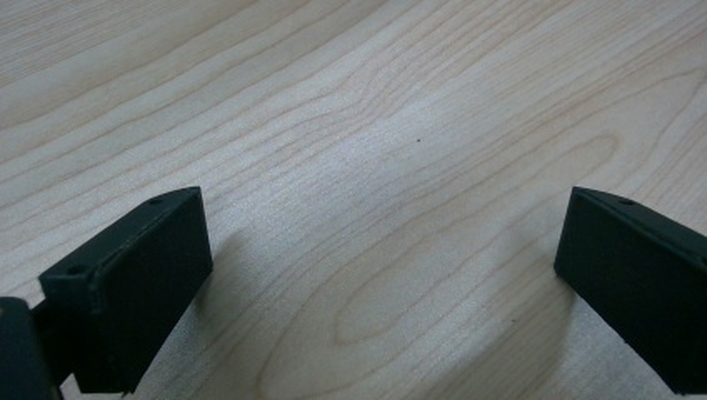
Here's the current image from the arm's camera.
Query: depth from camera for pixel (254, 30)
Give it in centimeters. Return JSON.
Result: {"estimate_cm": 12.2}
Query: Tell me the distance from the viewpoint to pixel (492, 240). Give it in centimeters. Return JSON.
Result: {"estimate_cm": 9.4}
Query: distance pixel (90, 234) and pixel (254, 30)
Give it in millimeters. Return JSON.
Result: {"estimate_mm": 80}
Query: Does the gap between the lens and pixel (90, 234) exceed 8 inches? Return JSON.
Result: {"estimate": false}
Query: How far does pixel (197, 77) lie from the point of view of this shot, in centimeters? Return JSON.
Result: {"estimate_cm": 11.3}
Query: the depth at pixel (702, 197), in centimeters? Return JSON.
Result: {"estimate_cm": 9.9}
